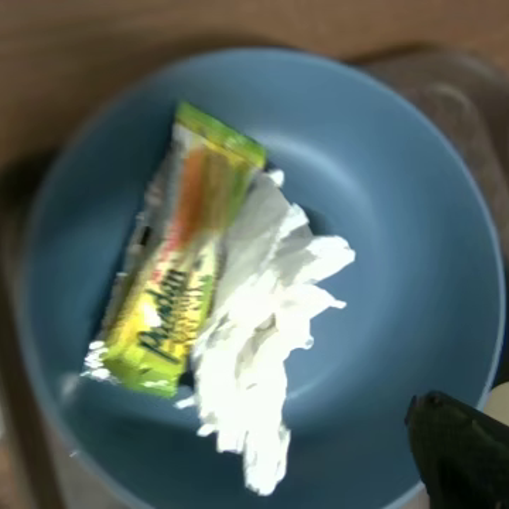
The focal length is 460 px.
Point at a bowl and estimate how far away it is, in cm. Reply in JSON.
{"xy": [382, 188], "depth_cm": 22.4}
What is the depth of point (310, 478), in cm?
20.2
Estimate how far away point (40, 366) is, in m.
0.175
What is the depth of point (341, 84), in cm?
20.1
